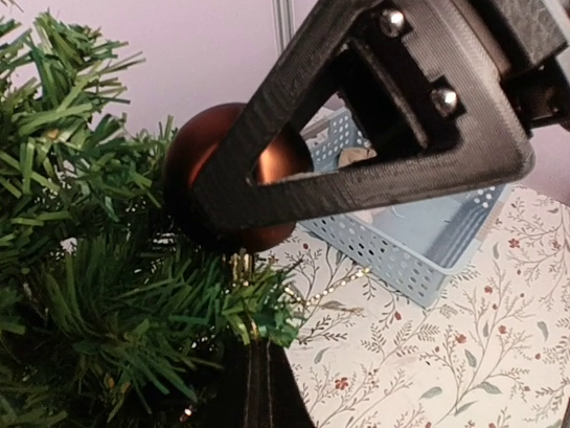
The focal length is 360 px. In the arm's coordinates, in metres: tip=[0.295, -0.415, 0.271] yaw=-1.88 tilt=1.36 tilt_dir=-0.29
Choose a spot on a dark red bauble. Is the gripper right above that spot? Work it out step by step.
Dark red bauble: pixel (287, 156)
Going straight down, the gripper lands: below the image
Offset right in the image ≈ 0.012 m
Offset up in the image ≈ 0.036 m
Image right, in the arm's axes = (cos(yaw), sin(yaw)) = (cos(-1.88), sin(-1.88)) = (-0.304, -0.953)
Image up, in the arm's axes = (-sin(yaw), cos(yaw)) = (0.953, -0.304)
Move = offset right · image right + offset up · image up = 0.012 · (-0.304, -0.953) + 0.036 · (0.953, -0.304) = (0.031, -0.022) m
New position = tip + move = (0.295, -0.415) + (0.031, -0.022) = (0.326, -0.437) m
Distance to move = √(0.031² + (-0.022)²) = 0.038 m
Lined up (within 0.02 m)? 0.038 ≥ 0.02, so no
